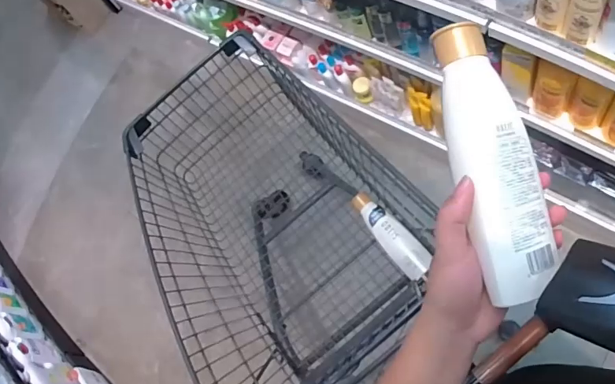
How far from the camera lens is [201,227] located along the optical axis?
1119 millimetres

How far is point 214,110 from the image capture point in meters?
1.131

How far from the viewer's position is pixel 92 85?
2.163m

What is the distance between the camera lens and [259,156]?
1212 mm

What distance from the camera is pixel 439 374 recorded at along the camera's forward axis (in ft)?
1.169

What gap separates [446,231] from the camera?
0.344 metres

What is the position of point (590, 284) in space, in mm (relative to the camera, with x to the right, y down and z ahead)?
(175, 60, 262)

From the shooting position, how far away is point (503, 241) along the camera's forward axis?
33.4 cm

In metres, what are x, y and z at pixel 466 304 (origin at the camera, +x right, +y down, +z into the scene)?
(0.120, 0.088, 0.352)

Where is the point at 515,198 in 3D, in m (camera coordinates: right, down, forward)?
(0.154, 0.005, 0.336)

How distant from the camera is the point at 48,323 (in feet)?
5.980

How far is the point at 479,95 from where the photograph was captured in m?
0.345
